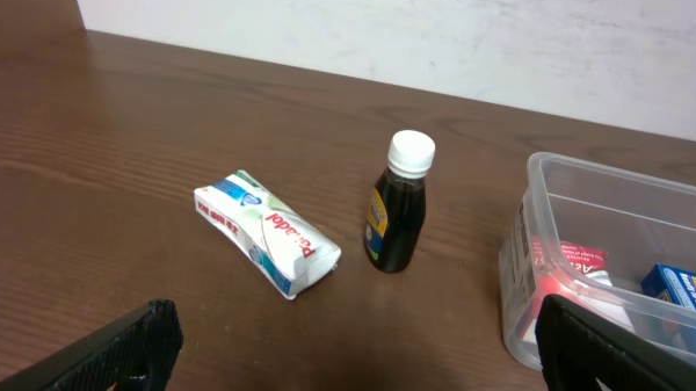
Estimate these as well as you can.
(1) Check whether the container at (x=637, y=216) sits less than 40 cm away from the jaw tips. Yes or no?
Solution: Yes
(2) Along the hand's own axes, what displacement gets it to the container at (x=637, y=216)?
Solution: 22.2 cm right, 7.7 cm down and 17.7 cm forward
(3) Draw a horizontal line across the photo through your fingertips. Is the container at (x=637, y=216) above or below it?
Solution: Above
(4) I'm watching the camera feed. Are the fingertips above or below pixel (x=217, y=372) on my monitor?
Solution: Above
